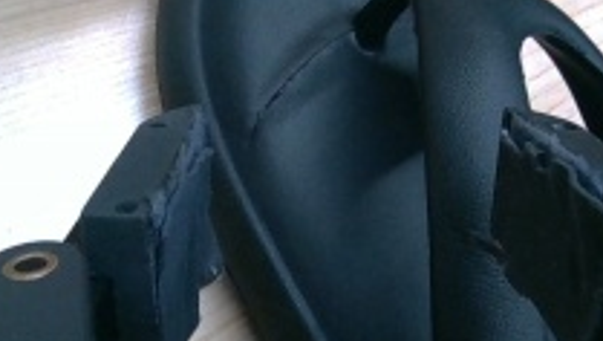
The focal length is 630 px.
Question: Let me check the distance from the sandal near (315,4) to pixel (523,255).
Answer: 11.6 cm

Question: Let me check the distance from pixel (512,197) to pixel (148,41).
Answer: 12.0 cm

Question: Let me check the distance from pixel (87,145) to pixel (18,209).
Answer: 2.4 cm

